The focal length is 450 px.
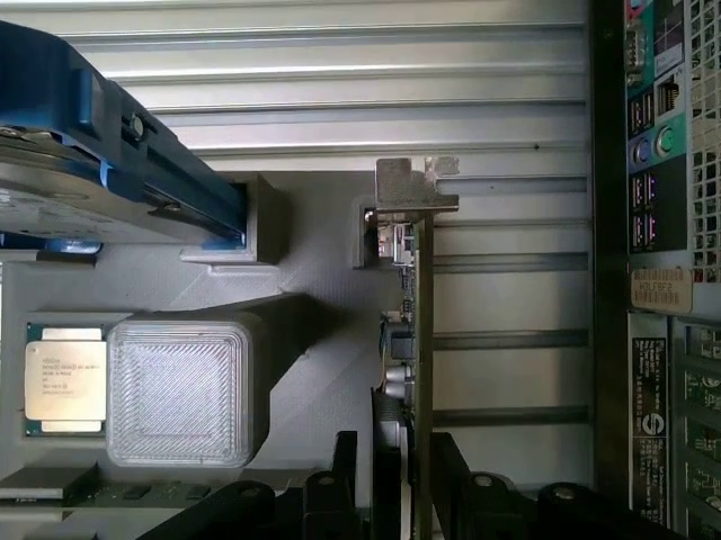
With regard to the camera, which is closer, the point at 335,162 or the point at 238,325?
the point at 238,325

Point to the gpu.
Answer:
(421,327)

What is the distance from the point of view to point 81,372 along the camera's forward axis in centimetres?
20.8

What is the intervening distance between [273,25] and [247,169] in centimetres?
7.7

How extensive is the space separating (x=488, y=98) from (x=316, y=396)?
177 mm

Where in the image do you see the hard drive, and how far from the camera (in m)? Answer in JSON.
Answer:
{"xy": [114, 169], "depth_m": 0.092}

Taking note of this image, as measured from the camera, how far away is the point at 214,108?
0.231 metres

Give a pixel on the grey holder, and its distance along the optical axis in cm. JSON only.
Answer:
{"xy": [303, 260], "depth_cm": 22.3}

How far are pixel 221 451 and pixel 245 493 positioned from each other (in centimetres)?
2.1

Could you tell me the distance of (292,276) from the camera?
22.3 centimetres

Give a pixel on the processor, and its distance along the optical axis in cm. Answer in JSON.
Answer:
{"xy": [65, 387], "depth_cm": 20.7}

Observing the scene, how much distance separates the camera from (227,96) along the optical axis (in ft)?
0.758

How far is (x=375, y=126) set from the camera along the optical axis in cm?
23.0

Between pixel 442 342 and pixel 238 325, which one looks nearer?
pixel 238 325

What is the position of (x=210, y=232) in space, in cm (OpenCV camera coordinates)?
(-5.8, -1.7, 17.3)

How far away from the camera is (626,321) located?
208 millimetres

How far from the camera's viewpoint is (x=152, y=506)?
0.642 ft

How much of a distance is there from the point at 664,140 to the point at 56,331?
0.286 meters

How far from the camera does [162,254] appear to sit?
0.223 metres

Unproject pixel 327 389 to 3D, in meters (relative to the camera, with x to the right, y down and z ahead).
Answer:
(-0.016, 0.057, 0.222)

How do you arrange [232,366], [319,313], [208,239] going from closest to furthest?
[232,366], [208,239], [319,313]
